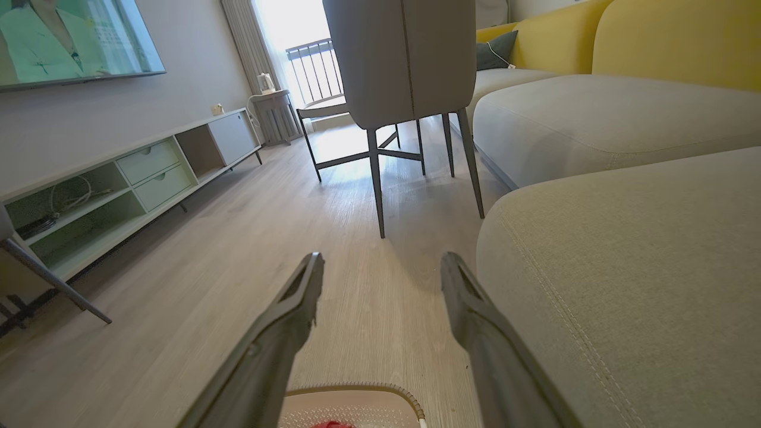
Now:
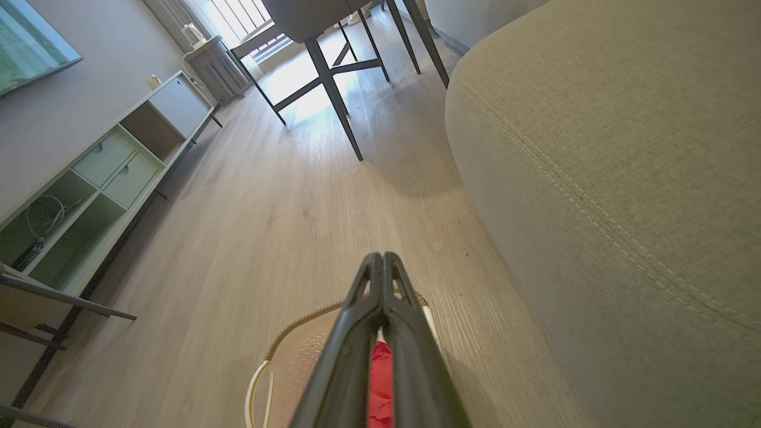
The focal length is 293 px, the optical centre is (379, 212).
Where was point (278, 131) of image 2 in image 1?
[312, 186]
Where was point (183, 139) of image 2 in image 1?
[223, 165]
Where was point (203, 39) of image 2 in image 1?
[273, 89]
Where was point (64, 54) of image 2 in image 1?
[150, 64]
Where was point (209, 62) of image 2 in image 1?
[271, 108]
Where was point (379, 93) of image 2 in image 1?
[413, 182]
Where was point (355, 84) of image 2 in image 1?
[393, 167]
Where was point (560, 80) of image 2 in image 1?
[598, 256]
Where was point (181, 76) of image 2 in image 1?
[243, 112]
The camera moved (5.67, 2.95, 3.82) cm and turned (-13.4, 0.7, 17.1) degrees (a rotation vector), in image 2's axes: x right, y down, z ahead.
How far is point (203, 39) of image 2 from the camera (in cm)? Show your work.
In image 1: (273, 89)
Lens distortion: small
Corrected for the turn = (273, 89) rotated by (13.4, -0.7, -17.1) degrees = (209, 43)
Parallax in x = 209 − 203 = 6 px, too small to triangulate
Depth by eye ≈ 308.7 cm
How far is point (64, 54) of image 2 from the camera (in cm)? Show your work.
In image 1: (150, 64)
Lens distortion: too large to triangulate
Depth by eye ≈ 192.0 cm
